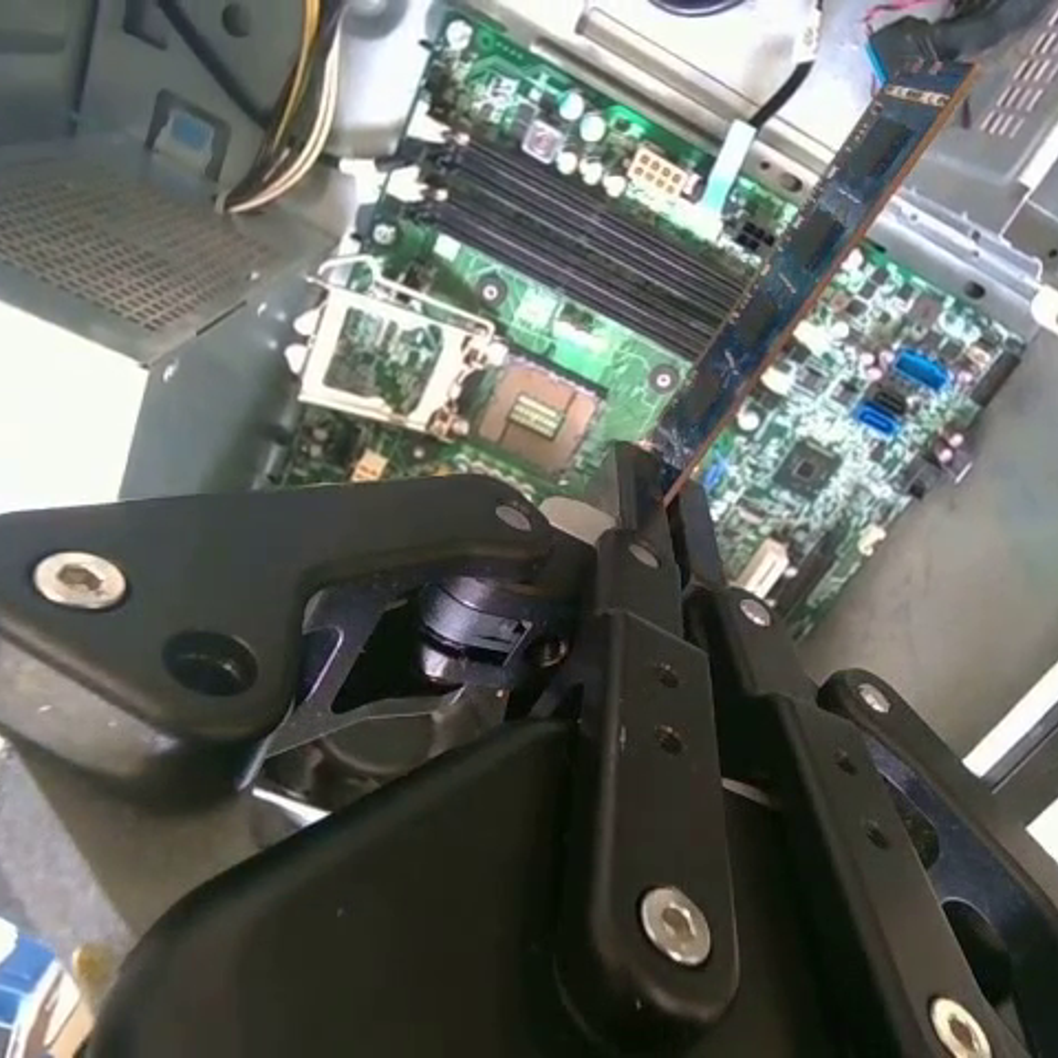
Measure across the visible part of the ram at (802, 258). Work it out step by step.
Physical size ~ 7.6 cm
Edges: (662, 455), (940, 67)
Size in the image = sqrt((940 - 662)**2 + (455 - 67)**2) = 477 px
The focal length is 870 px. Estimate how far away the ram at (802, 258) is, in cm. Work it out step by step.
Distance from the camera = focal length * physical size / size in the image = 870 * 7.6 / 477 = 13.9 cm
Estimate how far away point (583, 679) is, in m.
0.095
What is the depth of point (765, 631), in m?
0.123
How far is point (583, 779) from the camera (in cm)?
7.7
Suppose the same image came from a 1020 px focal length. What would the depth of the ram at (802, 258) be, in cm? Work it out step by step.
Distance from the camera = focal length * physical size / size in the image = 1020 * 7.6 / 477 = 16.3 cm
